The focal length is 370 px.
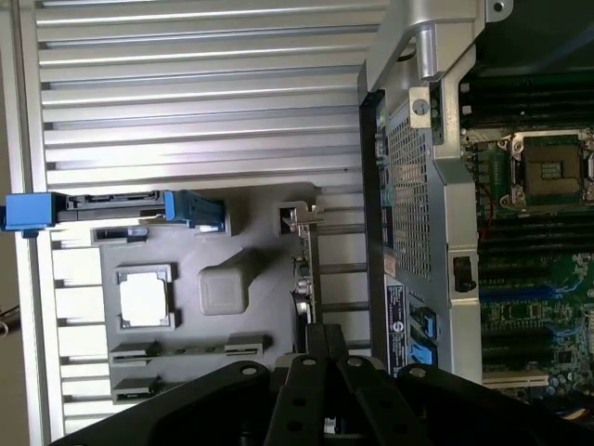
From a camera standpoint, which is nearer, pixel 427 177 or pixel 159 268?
pixel 427 177

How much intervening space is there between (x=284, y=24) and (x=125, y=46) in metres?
0.159

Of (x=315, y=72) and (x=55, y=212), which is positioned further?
(x=315, y=72)

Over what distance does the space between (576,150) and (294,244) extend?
28.3 cm

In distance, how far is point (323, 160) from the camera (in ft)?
1.202

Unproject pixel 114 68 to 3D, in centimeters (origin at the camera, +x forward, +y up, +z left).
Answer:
(36.0, 15.8, 18.1)

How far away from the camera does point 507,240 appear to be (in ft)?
1.133

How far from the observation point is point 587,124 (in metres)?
0.342

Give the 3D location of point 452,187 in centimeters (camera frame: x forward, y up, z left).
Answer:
(19.6, 2.2, -8.4)

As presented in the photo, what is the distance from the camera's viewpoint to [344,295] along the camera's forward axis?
37.1cm

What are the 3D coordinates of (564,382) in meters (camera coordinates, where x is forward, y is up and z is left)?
(0.350, -0.150, -0.260)

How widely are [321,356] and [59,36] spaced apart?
16.29 inches

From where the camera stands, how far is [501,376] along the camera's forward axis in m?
0.342

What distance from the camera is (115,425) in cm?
7.7

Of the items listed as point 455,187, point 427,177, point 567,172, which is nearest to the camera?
point 455,187

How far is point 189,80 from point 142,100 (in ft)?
0.171

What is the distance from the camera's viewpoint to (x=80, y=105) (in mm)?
364

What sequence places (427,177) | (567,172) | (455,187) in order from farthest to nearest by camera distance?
(567,172), (427,177), (455,187)

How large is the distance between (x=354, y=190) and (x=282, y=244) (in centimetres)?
9.0

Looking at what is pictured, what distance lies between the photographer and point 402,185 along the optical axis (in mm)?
279

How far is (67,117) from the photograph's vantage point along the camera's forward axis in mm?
363

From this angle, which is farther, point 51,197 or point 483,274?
point 483,274

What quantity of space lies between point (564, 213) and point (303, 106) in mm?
272
